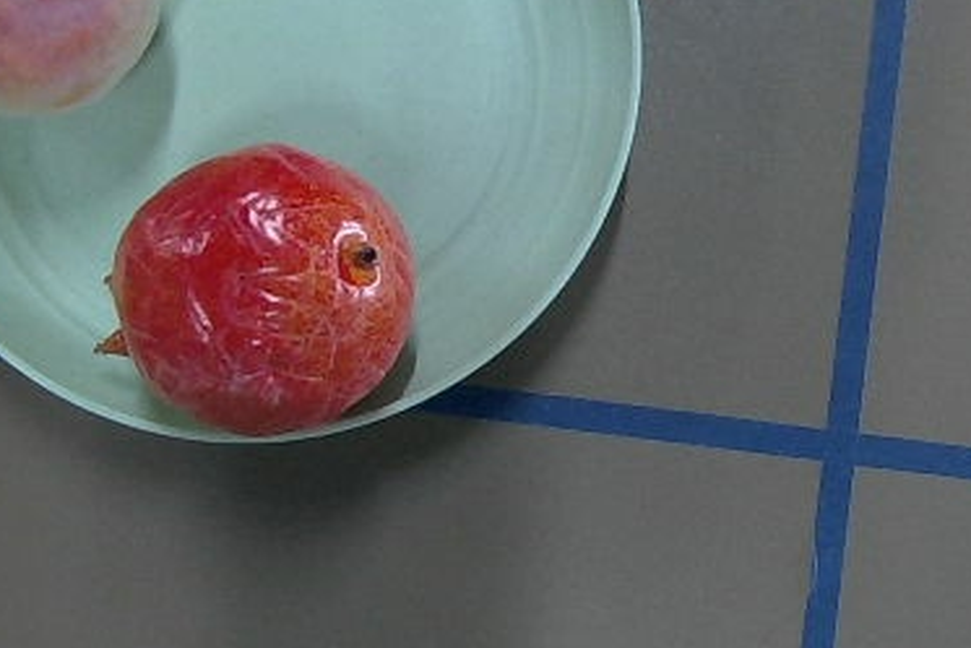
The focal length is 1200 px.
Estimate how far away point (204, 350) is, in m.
0.31
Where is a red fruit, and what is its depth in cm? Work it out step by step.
Location: (264, 279)
Endpoints: (137, 215), (391, 363)
Span in pixels = √((391 - 137)² + (363 - 215)²) = 294 px
Real span ≈ 7.7 cm
Depth = focal length · real span / span in pixels = 1200 · 7.7 / 294 = 31.4 cm
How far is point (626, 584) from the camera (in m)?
0.38
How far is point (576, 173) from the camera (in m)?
0.37
